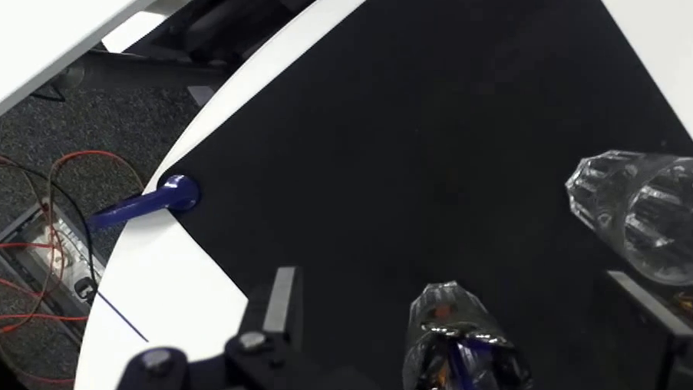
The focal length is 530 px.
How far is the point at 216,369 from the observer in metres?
0.111

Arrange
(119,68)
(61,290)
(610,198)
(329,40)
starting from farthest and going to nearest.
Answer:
1. (61,290)
2. (119,68)
3. (329,40)
4. (610,198)

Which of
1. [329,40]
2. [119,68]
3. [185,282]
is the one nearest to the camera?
[329,40]

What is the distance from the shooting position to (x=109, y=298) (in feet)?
1.548

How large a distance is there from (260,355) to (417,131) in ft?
1.111

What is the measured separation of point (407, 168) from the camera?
1.426 ft

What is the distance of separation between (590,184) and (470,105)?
0.109 meters

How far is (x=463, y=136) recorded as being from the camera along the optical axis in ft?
1.402

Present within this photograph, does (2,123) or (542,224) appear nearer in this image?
(542,224)

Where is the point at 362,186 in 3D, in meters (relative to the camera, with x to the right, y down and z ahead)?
(0.013, -0.006, 0.439)

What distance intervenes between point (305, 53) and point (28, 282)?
1205 mm

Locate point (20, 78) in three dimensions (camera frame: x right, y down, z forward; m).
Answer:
(-0.254, -0.090, 0.412)

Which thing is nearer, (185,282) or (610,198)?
(610,198)

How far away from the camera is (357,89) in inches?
16.71

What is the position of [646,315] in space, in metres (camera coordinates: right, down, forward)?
(0.075, 0.030, 0.131)

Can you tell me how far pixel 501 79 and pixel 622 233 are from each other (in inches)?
6.14

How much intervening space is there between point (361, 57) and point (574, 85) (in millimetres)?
167

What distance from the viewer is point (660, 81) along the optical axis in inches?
16.23

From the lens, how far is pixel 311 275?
457mm

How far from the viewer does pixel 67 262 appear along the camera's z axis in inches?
50.37

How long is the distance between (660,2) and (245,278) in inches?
15.46

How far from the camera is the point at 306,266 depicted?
0.456m
